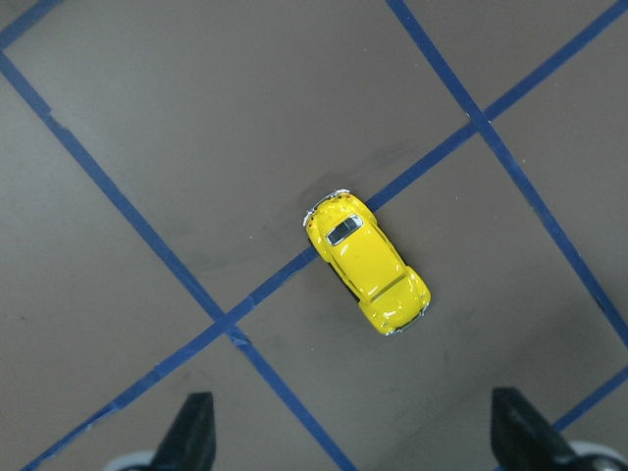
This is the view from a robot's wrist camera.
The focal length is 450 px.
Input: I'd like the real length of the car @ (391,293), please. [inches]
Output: I'd guess 4.3 inches.
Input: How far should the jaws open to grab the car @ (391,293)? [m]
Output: About 0.042 metres.
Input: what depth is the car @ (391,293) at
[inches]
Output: 12.3 inches or so.
